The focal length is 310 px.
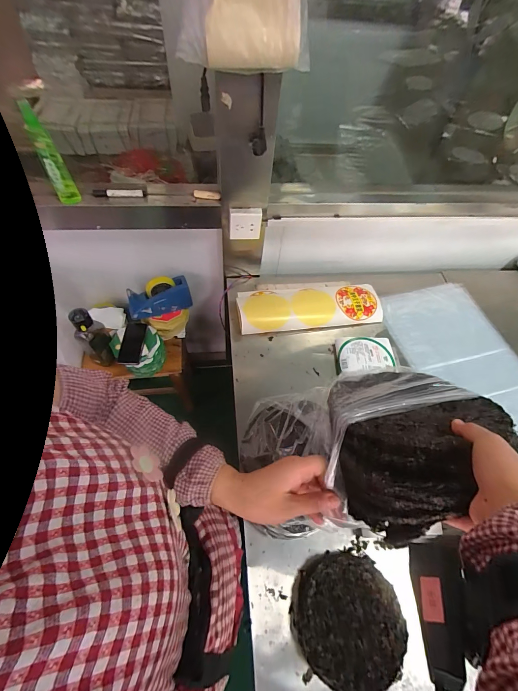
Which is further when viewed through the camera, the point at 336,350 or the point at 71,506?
the point at 336,350

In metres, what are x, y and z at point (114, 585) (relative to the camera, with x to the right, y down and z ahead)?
(-0.096, 0.160, 0.204)

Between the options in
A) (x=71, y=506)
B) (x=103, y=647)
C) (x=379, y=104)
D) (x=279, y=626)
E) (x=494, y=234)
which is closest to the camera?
(x=103, y=647)

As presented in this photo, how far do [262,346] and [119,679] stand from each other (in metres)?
0.766

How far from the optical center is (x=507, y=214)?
0.942m

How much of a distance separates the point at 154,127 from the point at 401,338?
2275 millimetres

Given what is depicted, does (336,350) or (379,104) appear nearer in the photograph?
(336,350)

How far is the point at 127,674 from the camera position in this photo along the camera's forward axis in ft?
0.640

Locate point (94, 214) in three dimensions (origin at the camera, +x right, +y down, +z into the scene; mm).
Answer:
(-436, -346, 813)

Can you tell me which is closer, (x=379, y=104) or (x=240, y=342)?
(x=240, y=342)

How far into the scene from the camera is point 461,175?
153.3 cm

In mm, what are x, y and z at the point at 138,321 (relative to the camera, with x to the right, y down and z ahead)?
(-413, -82, 1057)

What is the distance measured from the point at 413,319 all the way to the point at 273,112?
2.910 ft

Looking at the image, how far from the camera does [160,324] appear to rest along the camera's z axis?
1.072 m

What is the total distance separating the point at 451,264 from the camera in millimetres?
1144

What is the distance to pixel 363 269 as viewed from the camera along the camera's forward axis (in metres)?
1.114

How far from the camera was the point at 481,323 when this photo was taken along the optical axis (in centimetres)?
101.7

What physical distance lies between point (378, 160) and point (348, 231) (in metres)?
0.882

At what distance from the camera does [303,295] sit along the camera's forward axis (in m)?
0.986

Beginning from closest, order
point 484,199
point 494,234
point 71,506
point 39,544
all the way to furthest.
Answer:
point 39,544
point 71,506
point 484,199
point 494,234

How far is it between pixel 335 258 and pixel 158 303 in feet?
2.034

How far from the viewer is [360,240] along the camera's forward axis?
3.237 feet

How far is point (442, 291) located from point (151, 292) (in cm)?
98.9
